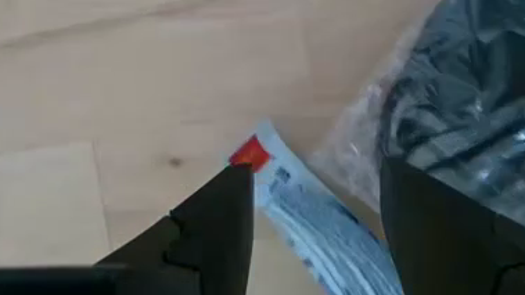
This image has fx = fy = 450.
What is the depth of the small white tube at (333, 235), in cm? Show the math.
True size ≈ 2.6 cm
Opposite edges: (301, 261), (356, 218)
Size in pixels = √((356 − 301)² + (261 − 218)²) = 70 px
Distance from the camera = focal length × true size / size in pixels = 450 × 2.6 / 70 = 16.7 cm
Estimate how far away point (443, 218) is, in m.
0.075
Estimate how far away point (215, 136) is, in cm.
17.2
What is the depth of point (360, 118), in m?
0.159
